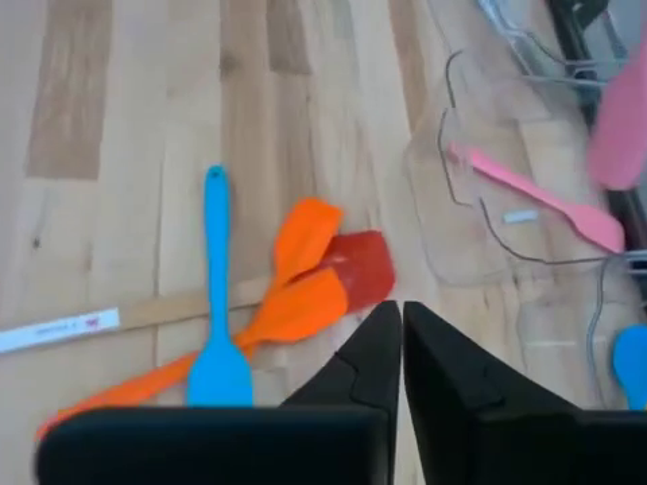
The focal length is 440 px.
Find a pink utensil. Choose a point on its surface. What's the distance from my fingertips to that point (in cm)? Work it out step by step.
Where the fingertips would meet: pixel (404, 320), depth ≈ 10.9 cm
Pink utensil: pixel (597, 227), depth ≈ 44.6 cm
Ahead = object depth − fingertip depth = 44.6 − 10.9 = 33.7 cm
Right of the fingertips ≈ 23.1 cm
Down from the fingertips ≈ -3.8 cm
Straight-line distance = √(ahead² + right² + down²) = √(33.7² + 23.1² + (-3.8)²) = 41.0 cm
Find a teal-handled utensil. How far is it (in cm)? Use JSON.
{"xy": [639, 354], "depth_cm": 39.7}
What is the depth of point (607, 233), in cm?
44.8
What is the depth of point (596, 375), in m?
0.392
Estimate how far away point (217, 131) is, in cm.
36.3
